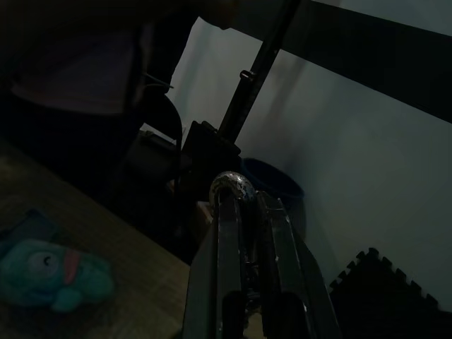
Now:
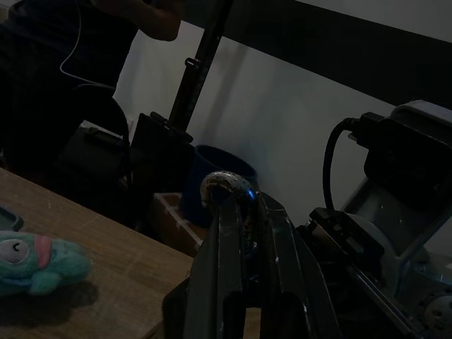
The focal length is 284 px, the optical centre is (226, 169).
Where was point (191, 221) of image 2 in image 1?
hidden
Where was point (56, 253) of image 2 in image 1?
[82, 271]
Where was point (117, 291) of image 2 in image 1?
[137, 314]
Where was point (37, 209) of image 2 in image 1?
[77, 217]
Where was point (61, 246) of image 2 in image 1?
[89, 264]
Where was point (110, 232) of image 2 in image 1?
[141, 249]
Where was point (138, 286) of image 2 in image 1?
[159, 311]
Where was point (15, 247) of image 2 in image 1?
[46, 261]
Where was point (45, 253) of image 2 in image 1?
[72, 270]
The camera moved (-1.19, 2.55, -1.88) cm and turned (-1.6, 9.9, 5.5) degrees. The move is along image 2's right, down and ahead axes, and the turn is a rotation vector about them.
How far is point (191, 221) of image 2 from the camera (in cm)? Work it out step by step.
Same point in image 1: hidden, so can't triangulate
Estimated depth ≈ 117.8 cm
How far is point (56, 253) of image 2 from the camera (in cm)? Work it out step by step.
Same point in image 1: (82, 271)
Lens distortion: small
Corrected for the turn = (82, 271) rotated by (1.6, -9.9, -5.5) degrees = (28, 290)
Shift in y = 290 - 253 = 37 px
Pixels from centre = 290 - 169 = 121 px
Depth = (focal length · move down - pixels from centre · move ahead) / shift = (284 · 2.55 - 121 · (-1.88)) / 37 = (724.2 - (-227.48)) / 37 = 951.68 / 37 = 25.7 cm
